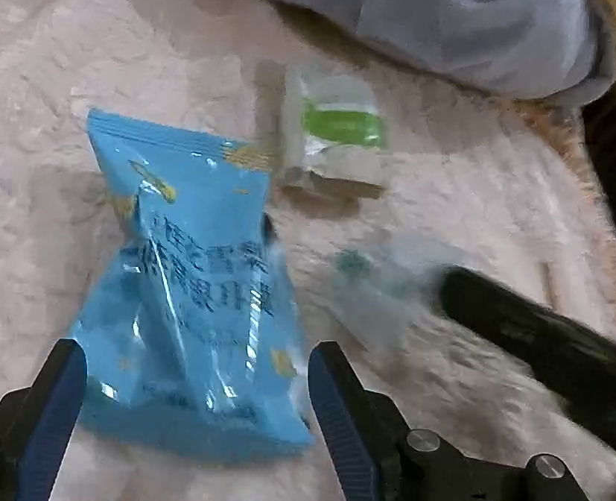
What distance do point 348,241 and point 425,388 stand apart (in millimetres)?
75

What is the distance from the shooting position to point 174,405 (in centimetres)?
12.0

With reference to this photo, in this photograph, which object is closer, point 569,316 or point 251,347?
point 251,347

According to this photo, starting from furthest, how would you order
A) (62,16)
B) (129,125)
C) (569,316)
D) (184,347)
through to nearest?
(569,316) → (62,16) → (129,125) → (184,347)

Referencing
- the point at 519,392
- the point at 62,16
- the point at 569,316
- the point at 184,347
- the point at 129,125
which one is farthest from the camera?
the point at 569,316

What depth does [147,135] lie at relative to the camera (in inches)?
6.06

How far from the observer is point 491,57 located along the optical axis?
252 millimetres

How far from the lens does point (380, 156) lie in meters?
0.225

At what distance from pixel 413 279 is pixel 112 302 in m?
0.110

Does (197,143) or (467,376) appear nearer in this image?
(197,143)

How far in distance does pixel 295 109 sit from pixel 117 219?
10.2 centimetres

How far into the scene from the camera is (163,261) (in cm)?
13.5

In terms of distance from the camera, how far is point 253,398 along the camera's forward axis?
13.3 cm

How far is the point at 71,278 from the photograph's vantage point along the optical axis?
142 mm

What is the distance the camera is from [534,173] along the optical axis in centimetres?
30.9

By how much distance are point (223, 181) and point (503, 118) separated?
0.263 m

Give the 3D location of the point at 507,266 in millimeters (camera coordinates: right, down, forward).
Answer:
(120, 10, 254)

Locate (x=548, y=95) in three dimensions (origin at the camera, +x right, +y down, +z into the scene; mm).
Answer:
(219, -129, 349)

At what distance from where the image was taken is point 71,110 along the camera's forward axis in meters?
0.170

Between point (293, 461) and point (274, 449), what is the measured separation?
0.053 feet

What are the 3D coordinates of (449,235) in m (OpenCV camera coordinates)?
(0.078, -0.007, 0.243)

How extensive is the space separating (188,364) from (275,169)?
0.374 feet

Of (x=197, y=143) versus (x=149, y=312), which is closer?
(x=149, y=312)
